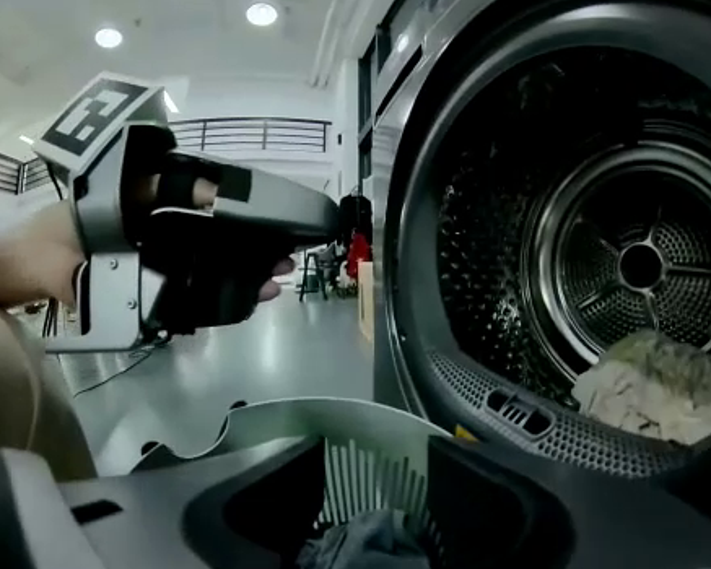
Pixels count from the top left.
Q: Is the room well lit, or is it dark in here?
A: The room is brightly lit by ceiling lights, though the inside of the drum is dark.
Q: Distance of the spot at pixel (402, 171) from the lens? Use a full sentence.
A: The z-distance from the camera to the spot at pixel (402, 171) is 33.5 centimeters.
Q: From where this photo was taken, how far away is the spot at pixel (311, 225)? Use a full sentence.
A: The camera depth at the spot at pixel (311, 225) is 13.1 centimeters.
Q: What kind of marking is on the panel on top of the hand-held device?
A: A black-and-white square marker pattern
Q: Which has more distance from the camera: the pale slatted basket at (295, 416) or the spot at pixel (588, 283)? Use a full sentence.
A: Comparing how far the spot at pixel (588, 283) and the pale slatted basket at (295, 416) are from the camera, the farther is the spot at pixel (588, 283).
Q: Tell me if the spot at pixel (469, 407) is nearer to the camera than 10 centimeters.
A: No.
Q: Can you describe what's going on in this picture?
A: A person's hand is holding a gripper-like device beside the open drum of a front-loading machine with some pale fabric inside. Below is a light-coloured slotted basket with a dark greyish cloth in it. The setting is a bright indoor space with a shiny floor and a railing in the background.
